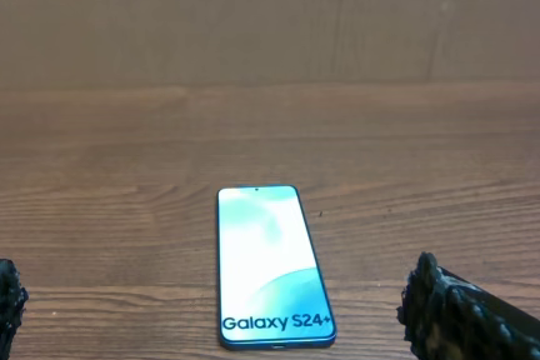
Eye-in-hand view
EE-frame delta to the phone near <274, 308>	1.4 in right, 5.8 in down and 4.8 in forward
